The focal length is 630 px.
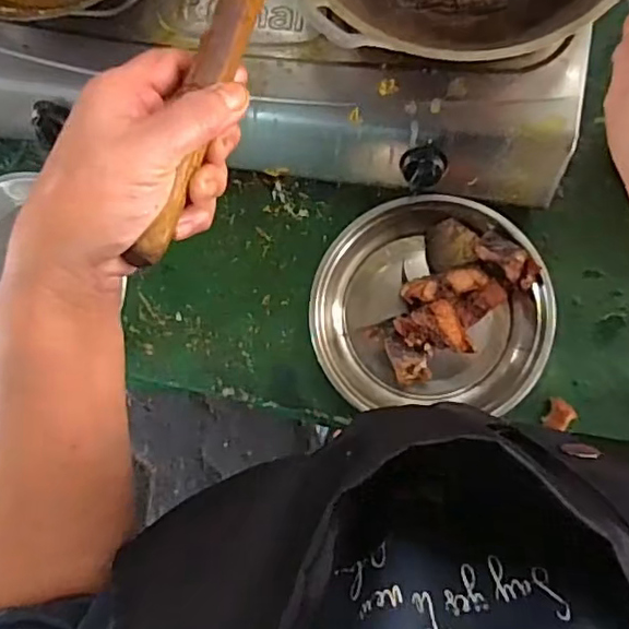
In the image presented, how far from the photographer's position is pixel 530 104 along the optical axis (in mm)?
612

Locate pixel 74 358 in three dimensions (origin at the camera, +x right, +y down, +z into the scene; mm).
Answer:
(-109, 20, 281)

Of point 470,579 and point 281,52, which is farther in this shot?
point 281,52

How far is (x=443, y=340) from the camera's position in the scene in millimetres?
667

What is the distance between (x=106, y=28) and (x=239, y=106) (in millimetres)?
476

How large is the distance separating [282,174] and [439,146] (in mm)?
175

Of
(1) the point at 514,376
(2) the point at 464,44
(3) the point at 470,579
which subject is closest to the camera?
(3) the point at 470,579

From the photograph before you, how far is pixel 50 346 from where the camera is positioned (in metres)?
0.272

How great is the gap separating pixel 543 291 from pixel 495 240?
0.241ft

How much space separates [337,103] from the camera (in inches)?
25.30

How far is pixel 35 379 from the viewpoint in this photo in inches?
10.84

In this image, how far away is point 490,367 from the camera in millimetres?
714

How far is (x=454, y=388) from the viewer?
73.1 centimetres

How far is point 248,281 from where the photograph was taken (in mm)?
745

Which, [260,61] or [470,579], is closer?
[470,579]

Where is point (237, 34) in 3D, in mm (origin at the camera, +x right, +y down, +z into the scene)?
(-38, -137, 303)

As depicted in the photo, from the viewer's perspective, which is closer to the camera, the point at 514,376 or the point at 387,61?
the point at 387,61

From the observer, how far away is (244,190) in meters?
0.746

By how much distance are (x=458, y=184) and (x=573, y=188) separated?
0.465 feet

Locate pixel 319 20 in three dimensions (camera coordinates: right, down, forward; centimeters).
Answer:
(0.4, -23.7, 50.1)

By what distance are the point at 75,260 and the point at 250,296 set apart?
0.485m

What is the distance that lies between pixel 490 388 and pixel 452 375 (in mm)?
51

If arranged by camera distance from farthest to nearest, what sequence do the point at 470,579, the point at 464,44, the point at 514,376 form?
the point at 514,376 > the point at 464,44 > the point at 470,579
